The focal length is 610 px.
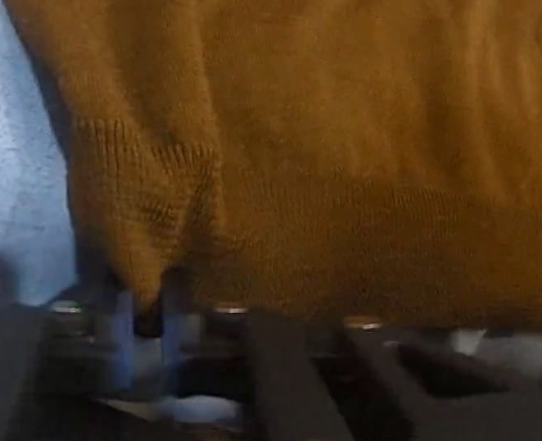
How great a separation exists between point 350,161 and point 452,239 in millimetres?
50

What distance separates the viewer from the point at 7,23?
0.146 m

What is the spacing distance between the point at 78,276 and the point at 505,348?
0.173 metres

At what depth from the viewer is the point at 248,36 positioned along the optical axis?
0.186 metres

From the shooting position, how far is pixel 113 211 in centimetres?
14.0

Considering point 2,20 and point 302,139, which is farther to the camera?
point 302,139

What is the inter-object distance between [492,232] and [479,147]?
3.3 centimetres

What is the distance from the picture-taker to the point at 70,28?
14.9 cm

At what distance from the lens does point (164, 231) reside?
14.7 centimetres

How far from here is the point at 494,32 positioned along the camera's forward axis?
27.7 cm

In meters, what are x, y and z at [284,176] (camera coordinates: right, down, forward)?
(0.004, -0.013, 0.177)

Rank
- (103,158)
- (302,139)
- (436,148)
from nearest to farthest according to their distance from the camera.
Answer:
(103,158) → (302,139) → (436,148)

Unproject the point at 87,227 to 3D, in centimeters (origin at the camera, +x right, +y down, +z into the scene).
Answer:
(-4.4, 0.2, 14.2)

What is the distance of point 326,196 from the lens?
0.183 m

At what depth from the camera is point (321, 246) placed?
183mm

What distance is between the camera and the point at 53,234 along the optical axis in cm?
14.6

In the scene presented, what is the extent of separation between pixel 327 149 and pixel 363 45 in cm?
5.2

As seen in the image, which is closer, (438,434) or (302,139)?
(438,434)

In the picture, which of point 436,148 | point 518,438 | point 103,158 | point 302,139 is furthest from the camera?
point 436,148

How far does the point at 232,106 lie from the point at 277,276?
50 mm

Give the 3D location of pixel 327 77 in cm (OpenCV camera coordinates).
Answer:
(1.9, -4.6, 19.7)

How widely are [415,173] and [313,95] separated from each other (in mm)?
47

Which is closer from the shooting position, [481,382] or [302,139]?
[481,382]
